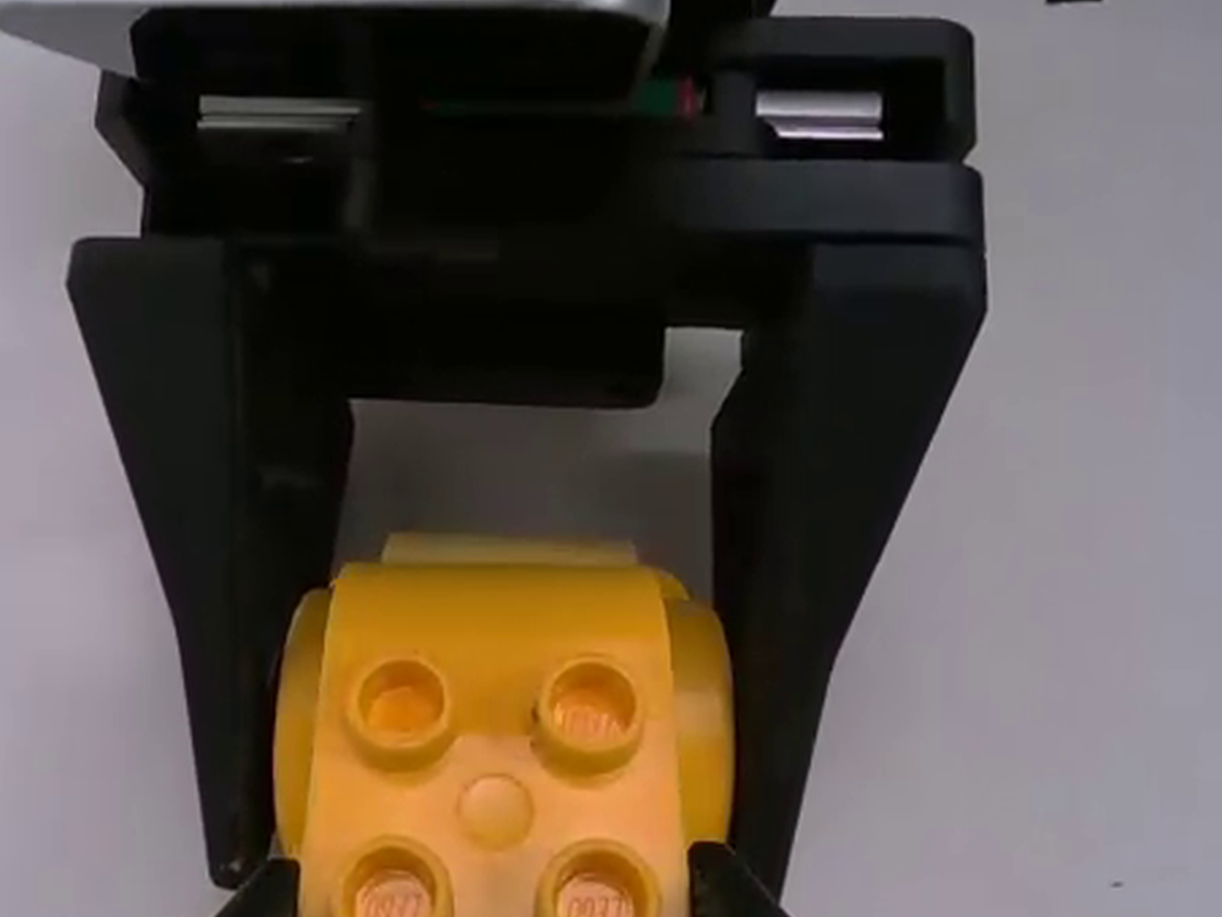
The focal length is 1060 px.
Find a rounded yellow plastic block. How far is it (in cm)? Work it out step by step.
Location: (498, 742)
Opposite edges: (298, 854), (685, 854)
Span in the image = 685 − 298 = 387 px
Real span ≈ 3.2 cm
Depth = focal length × real span / span in the image = 1060 × 3.2 / 387 = 8.8 cm
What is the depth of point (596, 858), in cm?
8.6
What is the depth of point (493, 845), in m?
0.09
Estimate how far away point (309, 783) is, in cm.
9.2
